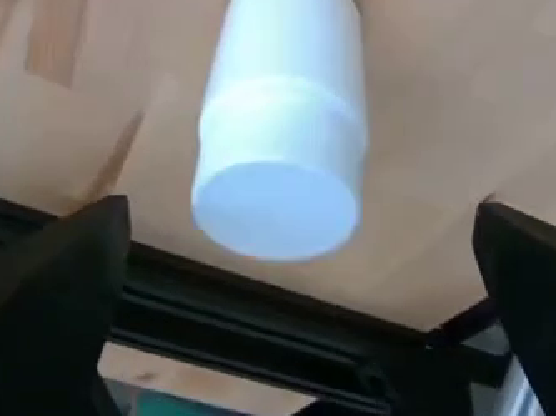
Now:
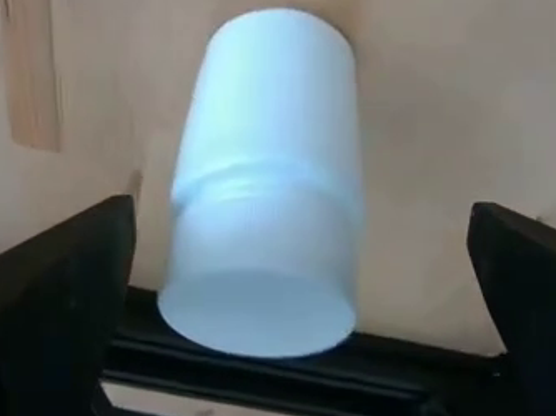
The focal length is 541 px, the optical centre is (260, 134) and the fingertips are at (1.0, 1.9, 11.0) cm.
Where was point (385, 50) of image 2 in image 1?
[392, 22]
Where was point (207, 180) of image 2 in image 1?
[237, 97]
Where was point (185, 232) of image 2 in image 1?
[215, 139]
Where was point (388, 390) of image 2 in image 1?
[329, 352]
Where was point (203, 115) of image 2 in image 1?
[232, 50]
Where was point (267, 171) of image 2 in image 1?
[294, 92]
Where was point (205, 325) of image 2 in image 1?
[228, 223]
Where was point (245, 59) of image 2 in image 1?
[271, 7]
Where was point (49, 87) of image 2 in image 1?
[75, 18]
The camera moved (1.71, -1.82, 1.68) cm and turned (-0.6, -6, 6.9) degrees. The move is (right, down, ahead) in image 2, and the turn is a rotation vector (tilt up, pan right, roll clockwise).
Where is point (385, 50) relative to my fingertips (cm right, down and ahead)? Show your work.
In image 1: (392, 22)
Lens distortion: small
With the camera's turn undone = (392, 22) rotated by (0.6, 6, -6.9) degrees = (439, -6)
Shift in y = -6 − 50 = -56 px
Pixels from centre = -6 − 134 = -140 px
Depth = (focal length × move down − pixels from centre × move ahead) / shift = (541 × (-1.82) − (-140) × 1.68) / (-56) = (-984.62 − (-235.2)) / (-56) = -749.42 / (-56) = 13.4 cm
Right of the camera = (x − centre x) × depth / focal length = (385 − 260) × 13.4 / 541 = 3.1 cm
Down from the camera = (y − centre y) × depth / focal length = (50 − 134) × 13.4 / 541 = -2.1 cm
From the fingertips = (right, down, depth) − fingertips = (3.1, -2.1, 13.4) − (1.0, 1.9, 11.0) = (2.1, -4.0, 2.4) cm
Between the fingers? no
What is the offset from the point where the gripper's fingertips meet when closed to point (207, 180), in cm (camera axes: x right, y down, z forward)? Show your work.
In image 1: (237, 97)
Lens distortion: small
With the camera's turn undone = (237, 97) rotated by (0.6, 6, -6.9) degrees = (289, 91)
Shift in y = 91 − 180 = -89 px
Pixels from centre = 91 − 134 = -43 px
Depth = (focal length × move down − pixels from centre × move ahead) / shift = (541 × (-1.82) − (-43) × 1.68) / (-89) = (-984.62 − (-72.24)) / (-89) = -912.38 / (-89) = 10.3 cm
Right of the camera = (x − centre x) × depth / focal length = (207 − 260) × 10.3 / 541 = -1.0 cm
Down from the camera = (y − centre y) × depth / focal length = (180 − 134) × 10.3 / 541 = 0.9 cm
From the fingertips = (right, down, depth) − fingertips = (-1.0, 0.9, 10.3) − (1.0, 1.9, 11.0) = (-2.0, -1.0, -0.7) cm
Between the fingers? maybe
